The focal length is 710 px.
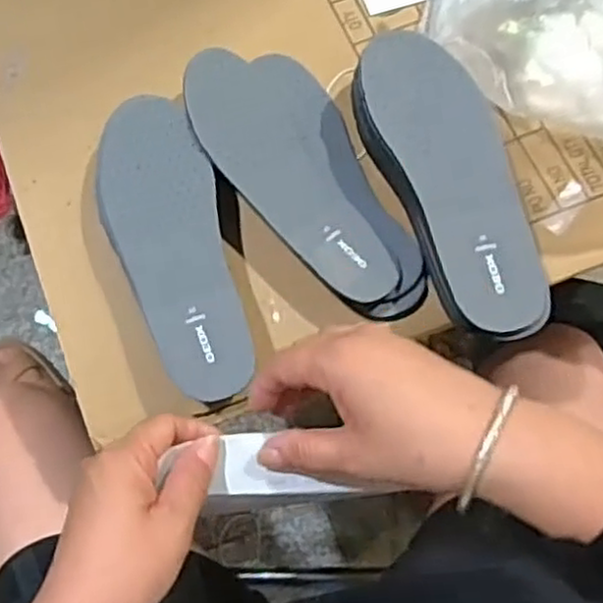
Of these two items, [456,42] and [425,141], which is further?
[456,42]

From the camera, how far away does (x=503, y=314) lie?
1.430 feet

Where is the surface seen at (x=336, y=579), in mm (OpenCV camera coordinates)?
(32, 297, 807)

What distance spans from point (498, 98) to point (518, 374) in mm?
209

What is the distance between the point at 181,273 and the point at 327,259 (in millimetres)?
92

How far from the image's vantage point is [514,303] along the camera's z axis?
438 mm

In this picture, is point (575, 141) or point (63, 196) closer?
point (63, 196)

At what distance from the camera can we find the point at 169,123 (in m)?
0.45

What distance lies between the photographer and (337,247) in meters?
0.46

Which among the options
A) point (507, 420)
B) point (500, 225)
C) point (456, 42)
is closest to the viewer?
point (507, 420)

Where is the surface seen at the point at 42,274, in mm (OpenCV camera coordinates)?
(-175, -18, 458)

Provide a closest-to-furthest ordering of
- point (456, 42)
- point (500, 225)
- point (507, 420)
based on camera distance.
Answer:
point (507, 420), point (500, 225), point (456, 42)

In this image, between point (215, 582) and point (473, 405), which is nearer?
point (473, 405)

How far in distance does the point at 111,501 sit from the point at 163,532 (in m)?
0.03

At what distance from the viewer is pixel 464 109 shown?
463mm

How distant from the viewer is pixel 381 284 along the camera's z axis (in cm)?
45.7

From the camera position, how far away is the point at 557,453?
31.7 centimetres

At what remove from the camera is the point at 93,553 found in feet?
1.03

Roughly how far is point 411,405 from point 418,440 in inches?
0.59

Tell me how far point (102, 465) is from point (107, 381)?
0.12 m

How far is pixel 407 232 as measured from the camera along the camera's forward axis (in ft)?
1.59

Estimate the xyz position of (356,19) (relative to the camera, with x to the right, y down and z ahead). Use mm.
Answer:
(39, -212, 532)

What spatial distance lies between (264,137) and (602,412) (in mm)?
324
